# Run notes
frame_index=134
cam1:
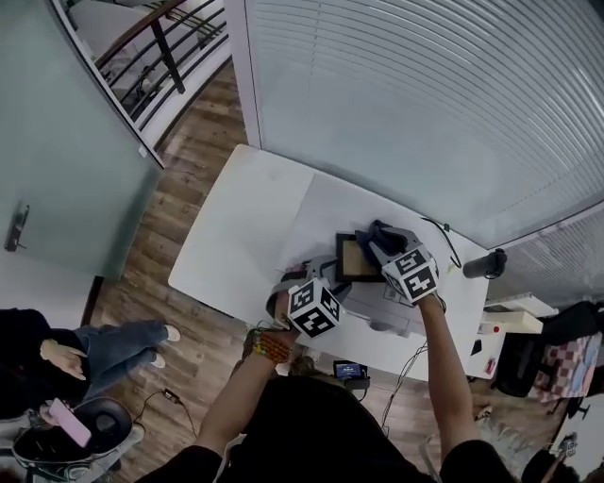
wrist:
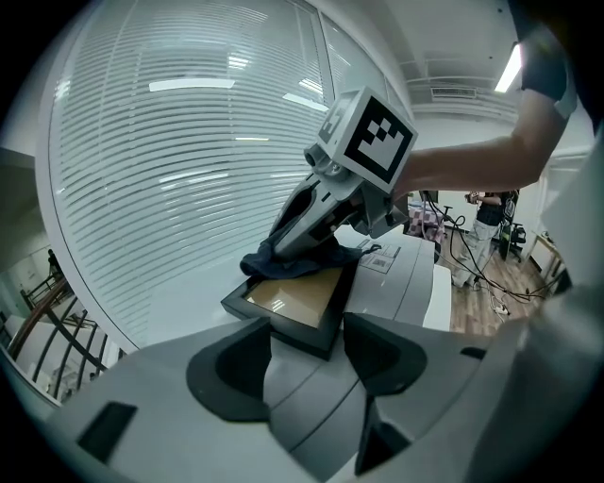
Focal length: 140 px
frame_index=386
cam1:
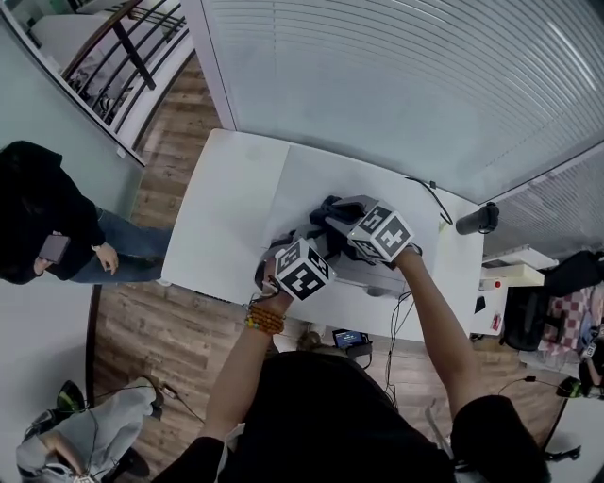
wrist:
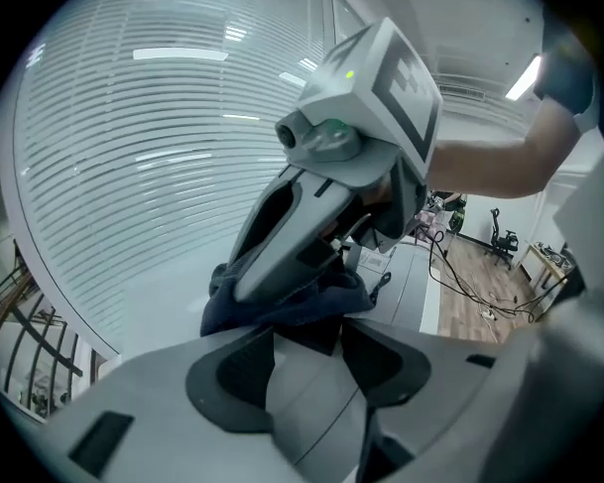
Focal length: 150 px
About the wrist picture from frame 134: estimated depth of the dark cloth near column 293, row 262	172 mm.
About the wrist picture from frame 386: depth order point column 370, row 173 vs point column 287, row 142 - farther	Point column 287, row 142.
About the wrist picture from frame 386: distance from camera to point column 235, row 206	447 mm.
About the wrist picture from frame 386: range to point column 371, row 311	129 mm.
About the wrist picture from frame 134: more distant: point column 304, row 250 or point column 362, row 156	Point column 304, row 250.
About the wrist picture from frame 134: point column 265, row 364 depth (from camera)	70 mm.
